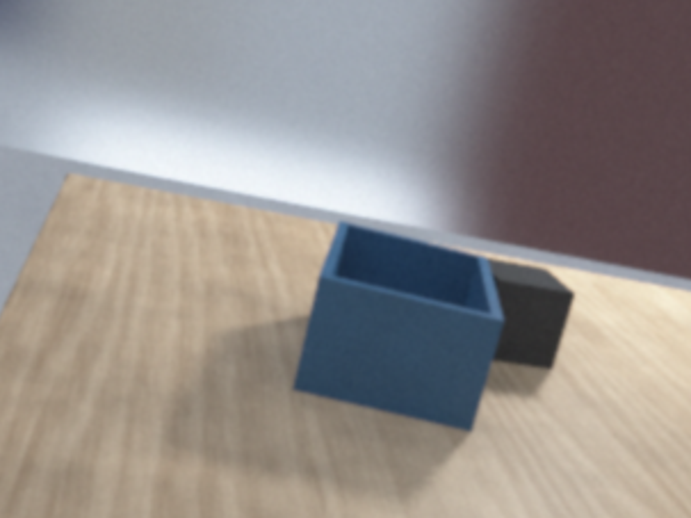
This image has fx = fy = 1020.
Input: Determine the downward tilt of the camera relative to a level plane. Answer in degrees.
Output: about 14 degrees
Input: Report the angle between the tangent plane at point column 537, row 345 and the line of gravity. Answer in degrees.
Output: about 0 degrees
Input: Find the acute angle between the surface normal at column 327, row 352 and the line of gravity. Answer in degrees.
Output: about 90 degrees
